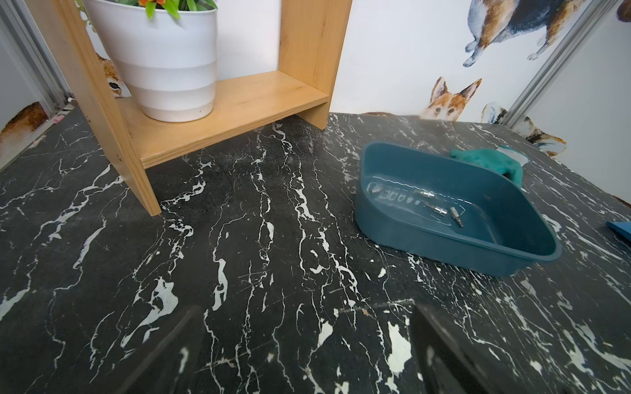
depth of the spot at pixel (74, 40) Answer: About 0.153 metres
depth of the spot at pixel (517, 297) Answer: About 0.275 metres
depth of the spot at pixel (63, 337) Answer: About 0.183 metres
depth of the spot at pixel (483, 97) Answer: About 0.657 metres
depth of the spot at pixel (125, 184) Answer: About 0.304 metres
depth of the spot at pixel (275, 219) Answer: About 0.301 metres
